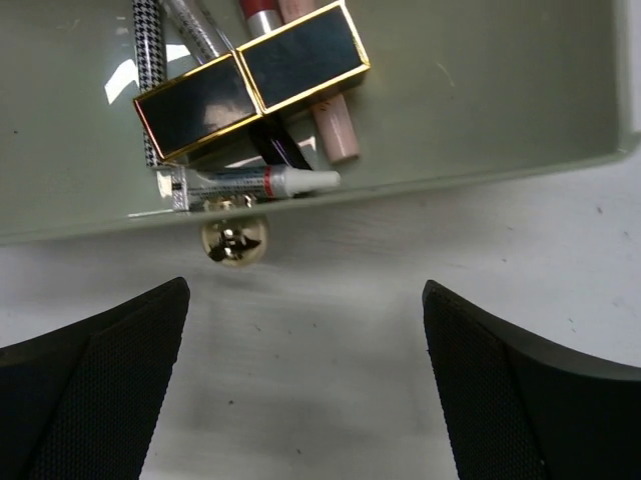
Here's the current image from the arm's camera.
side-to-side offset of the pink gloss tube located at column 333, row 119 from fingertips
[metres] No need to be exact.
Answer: 0.01 metres right
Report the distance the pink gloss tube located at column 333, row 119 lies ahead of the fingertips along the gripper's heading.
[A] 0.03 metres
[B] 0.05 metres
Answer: B
